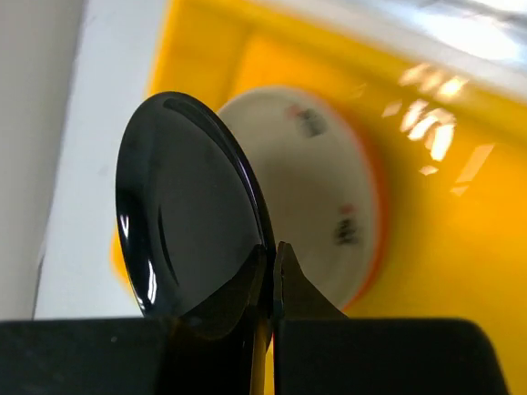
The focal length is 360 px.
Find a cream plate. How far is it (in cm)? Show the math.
Position in the image: (318, 198)
Edges: (271, 87), (362, 287)
Apparent span = sqrt((362 - 271)**2 + (287 - 87)**2) = 220 px
True span ~ 13.6 cm
Depth = focal length * true span / apparent span = 360 * 13.6 / 220 = 22.3 cm
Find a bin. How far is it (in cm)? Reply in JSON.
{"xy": [468, 258], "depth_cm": 20.1}
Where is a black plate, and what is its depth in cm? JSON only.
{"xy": [190, 213], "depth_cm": 18.1}
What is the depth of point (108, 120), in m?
0.432
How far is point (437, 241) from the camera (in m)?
0.211
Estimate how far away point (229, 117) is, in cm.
25.3
